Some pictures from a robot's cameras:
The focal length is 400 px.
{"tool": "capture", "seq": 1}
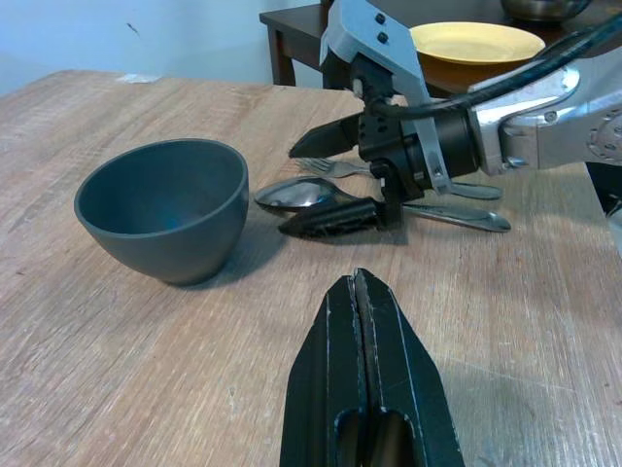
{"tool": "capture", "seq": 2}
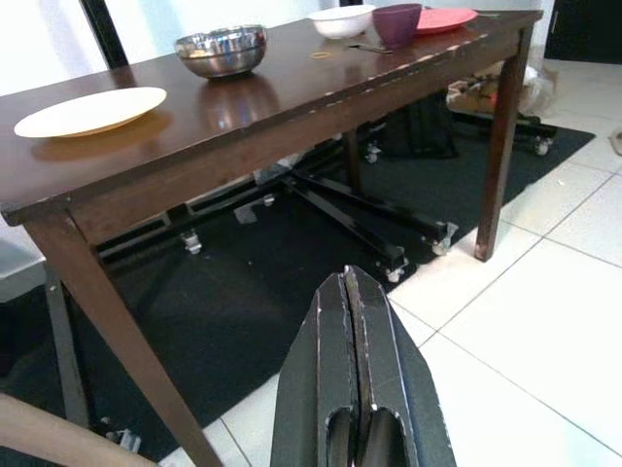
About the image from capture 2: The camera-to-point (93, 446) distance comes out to 54 centimetres.
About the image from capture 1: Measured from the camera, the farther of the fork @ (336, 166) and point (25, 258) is the fork @ (336, 166).
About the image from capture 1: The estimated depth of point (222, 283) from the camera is 25 centimetres.
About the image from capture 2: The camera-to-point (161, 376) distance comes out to 56 centimetres.
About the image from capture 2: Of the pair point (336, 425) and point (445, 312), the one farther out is point (445, 312).
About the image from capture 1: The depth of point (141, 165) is 25 centimetres.
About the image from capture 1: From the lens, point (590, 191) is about 30 centimetres away.
